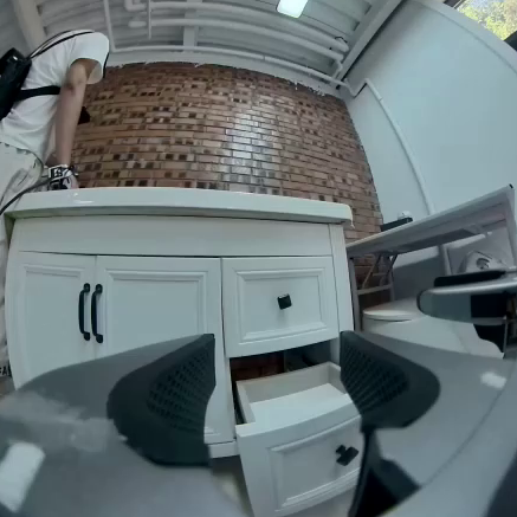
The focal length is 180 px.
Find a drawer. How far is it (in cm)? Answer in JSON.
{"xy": [260, 324], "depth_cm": 37.0}
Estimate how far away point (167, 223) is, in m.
0.35
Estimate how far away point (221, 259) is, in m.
0.38
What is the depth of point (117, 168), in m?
0.75
